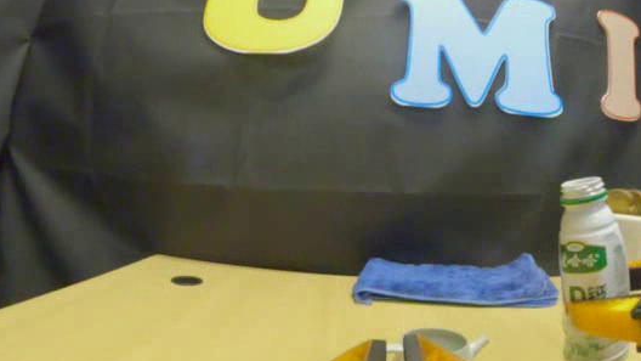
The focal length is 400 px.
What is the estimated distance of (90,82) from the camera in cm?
74.4

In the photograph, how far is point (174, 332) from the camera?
17.28 inches

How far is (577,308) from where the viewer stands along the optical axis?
0.221 m

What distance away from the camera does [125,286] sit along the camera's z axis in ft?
1.957

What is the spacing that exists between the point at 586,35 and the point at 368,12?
52.2 centimetres

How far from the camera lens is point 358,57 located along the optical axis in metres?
0.724

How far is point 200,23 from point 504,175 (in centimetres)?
72.5

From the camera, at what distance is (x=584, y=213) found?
0.737 ft

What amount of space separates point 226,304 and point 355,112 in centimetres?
45.2

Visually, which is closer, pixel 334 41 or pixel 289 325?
pixel 289 325

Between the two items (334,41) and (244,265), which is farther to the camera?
(244,265)

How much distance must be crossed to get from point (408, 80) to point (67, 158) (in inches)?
30.42

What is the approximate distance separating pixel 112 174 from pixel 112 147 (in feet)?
0.211

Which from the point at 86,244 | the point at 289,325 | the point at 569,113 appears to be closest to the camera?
the point at 289,325

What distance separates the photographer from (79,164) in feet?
2.476

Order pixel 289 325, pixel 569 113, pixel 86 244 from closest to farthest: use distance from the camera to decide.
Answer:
pixel 289 325, pixel 569 113, pixel 86 244

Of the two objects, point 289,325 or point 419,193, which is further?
point 419,193

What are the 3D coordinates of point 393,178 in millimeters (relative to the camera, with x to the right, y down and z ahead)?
(138, -5, 722)

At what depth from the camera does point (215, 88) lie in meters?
0.740

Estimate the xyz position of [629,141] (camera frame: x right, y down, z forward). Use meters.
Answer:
(0.704, -0.102, 0.680)

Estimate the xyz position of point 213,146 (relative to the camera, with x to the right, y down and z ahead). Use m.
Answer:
(-0.216, -0.075, 0.749)

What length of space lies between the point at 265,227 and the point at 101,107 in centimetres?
47.3

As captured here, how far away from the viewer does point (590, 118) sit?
68.6 cm
